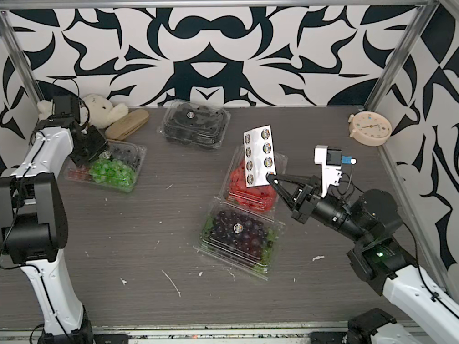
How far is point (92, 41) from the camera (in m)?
1.071
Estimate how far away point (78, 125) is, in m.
0.765
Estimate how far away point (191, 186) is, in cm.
102.6
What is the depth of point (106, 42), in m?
1.074
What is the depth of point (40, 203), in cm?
52.5
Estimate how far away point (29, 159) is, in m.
0.590
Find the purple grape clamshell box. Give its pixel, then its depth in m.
(248, 241), 0.842 m
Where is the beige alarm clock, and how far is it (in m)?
(367, 128), 1.139 m
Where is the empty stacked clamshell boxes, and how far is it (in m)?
(186, 119), 1.090 m
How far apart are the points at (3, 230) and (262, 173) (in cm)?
46.9
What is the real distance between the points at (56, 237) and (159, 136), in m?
0.593
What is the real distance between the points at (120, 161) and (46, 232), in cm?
45.7
